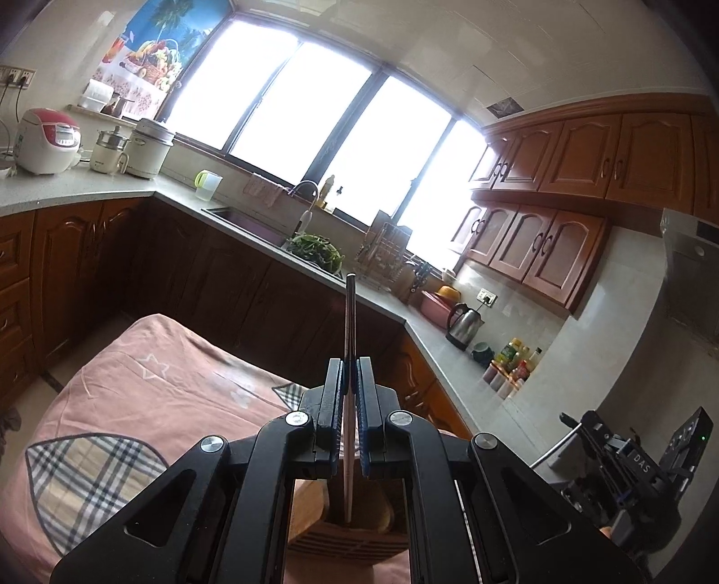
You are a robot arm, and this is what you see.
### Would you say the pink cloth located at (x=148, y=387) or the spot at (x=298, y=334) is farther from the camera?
The spot at (x=298, y=334)

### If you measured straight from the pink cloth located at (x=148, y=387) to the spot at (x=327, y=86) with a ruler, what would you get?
~2.09 m

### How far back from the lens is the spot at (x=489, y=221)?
~1.50 m

